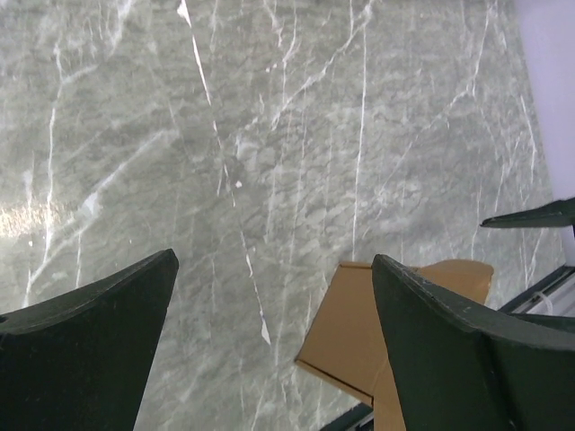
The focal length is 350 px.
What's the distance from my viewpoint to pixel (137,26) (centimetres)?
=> It's about 29.0 cm away.
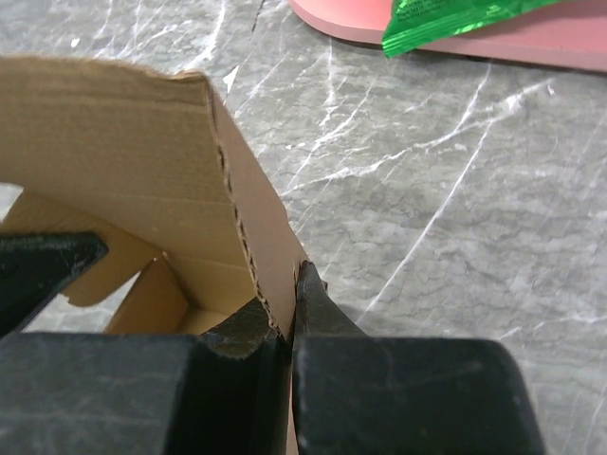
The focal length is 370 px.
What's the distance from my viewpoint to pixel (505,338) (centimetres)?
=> It's about 23.8 cm away.
